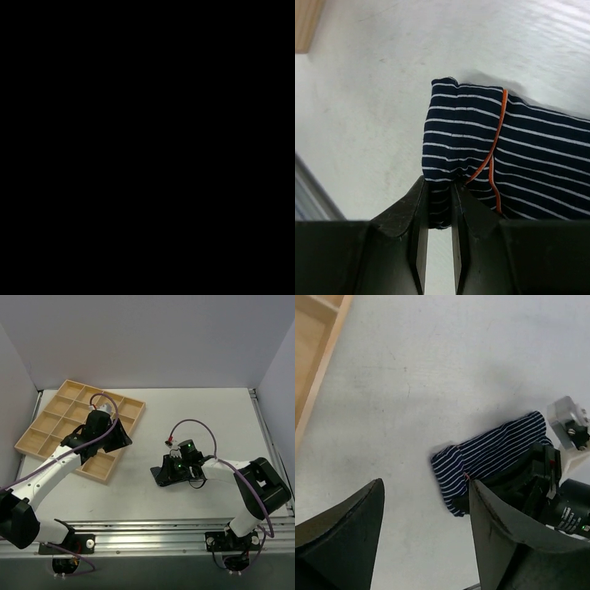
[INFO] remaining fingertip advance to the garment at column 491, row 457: 0.16 metres.
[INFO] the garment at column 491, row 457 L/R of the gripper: Right.
